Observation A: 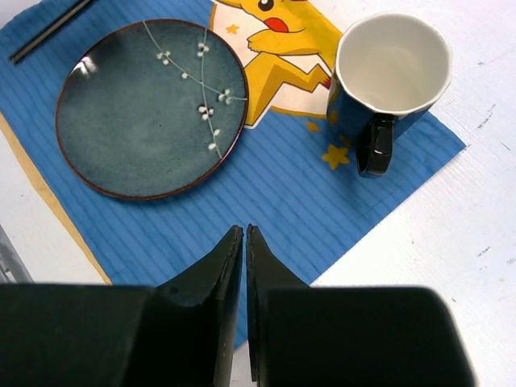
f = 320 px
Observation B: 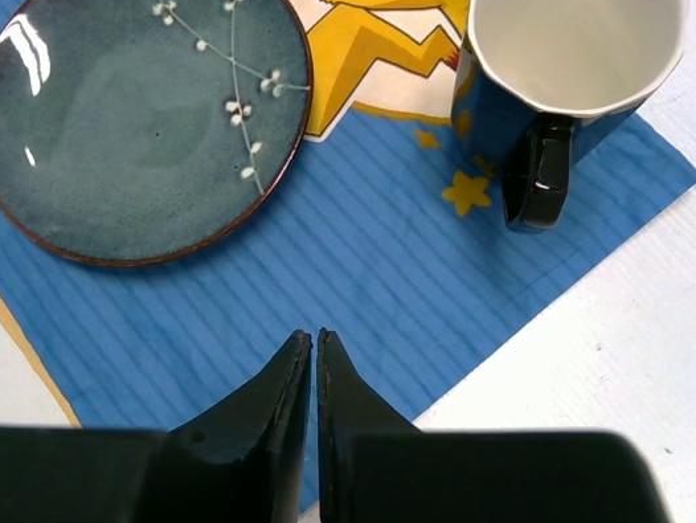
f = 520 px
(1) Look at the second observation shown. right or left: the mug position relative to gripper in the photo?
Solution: Right.
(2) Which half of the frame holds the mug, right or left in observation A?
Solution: Right.
